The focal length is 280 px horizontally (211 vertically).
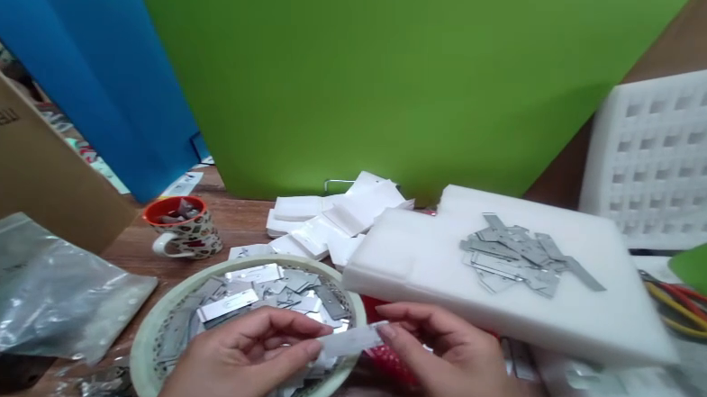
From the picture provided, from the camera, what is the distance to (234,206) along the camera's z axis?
1.946 ft

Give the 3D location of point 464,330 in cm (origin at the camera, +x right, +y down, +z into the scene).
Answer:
(7.9, 12.5, 18.4)

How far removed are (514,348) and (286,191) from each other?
0.514 meters

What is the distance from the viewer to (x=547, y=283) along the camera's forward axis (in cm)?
30.1

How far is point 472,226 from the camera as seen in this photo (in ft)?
1.259

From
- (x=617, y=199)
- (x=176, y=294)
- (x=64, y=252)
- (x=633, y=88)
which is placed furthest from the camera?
(x=617, y=199)

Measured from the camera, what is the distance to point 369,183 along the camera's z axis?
537 millimetres

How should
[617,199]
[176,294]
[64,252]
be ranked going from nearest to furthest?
1. [176,294]
2. [64,252]
3. [617,199]

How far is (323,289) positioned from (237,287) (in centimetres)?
10.6

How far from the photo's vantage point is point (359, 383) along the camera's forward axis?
309 millimetres

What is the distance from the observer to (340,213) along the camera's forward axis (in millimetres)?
498

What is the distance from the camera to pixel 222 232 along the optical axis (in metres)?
0.528

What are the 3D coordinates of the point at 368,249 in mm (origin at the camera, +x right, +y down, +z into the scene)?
(17, 79, 322)

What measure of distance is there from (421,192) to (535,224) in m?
0.208

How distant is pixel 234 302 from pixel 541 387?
15.82 inches

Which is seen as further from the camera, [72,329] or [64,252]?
[64,252]

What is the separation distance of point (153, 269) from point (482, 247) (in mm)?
501

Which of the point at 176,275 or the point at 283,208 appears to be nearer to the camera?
the point at 176,275

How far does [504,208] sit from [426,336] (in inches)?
12.19

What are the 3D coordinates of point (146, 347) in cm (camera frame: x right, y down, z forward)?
(-20.9, 19.8, 26.1)

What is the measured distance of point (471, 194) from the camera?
0.469 metres

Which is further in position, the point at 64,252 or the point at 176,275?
the point at 176,275

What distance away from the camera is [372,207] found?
0.509 m
